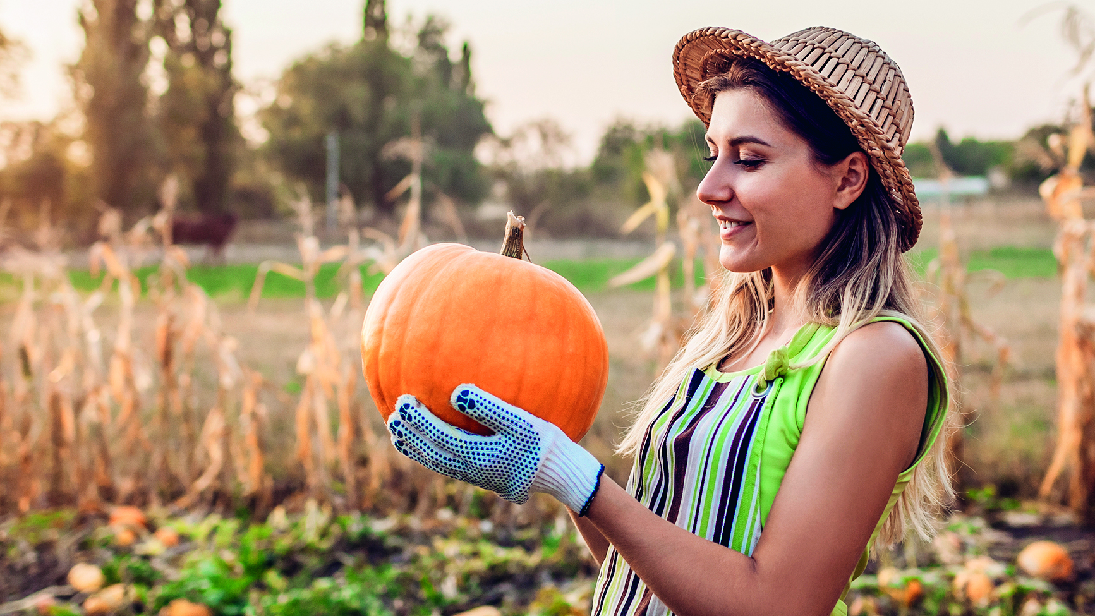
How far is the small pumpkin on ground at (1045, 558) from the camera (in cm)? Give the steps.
Endpoints: (1016, 562), (1073, 562)
True span ≈ 23.8 cm
Apparent span = 1073 - 1016 = 57 px
Focal length ≈ 860 px
Depth = focal length · true span / apparent span = 860 · 23.8 / 57 = 359.1 cm
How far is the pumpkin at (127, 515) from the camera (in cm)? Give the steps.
Endpoints: (109, 514), (146, 517)
True span ≈ 17.6 cm
Apparent span = √((146 - 109)² + (517 - 514)²) = 37 px
Depth = focal length · true span / apparent span = 860 · 17.6 / 37 = 409.1 cm
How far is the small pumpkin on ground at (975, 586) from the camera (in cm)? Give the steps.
Endpoints: (953, 586), (993, 586)
True span ≈ 15.6 cm
Apparent span = 993 - 953 = 40 px
Depth = focal length · true span / apparent span = 860 · 15.6 / 40 = 335.4 cm
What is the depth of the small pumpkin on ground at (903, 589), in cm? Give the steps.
Endpoints: (880, 569), (919, 599)
True span ≈ 18.9 cm
Apparent span = √((919 - 880)² + (599 - 569)²) = 49 px
Depth = focal length · true span / apparent span = 860 · 18.9 / 49 = 331.7 cm
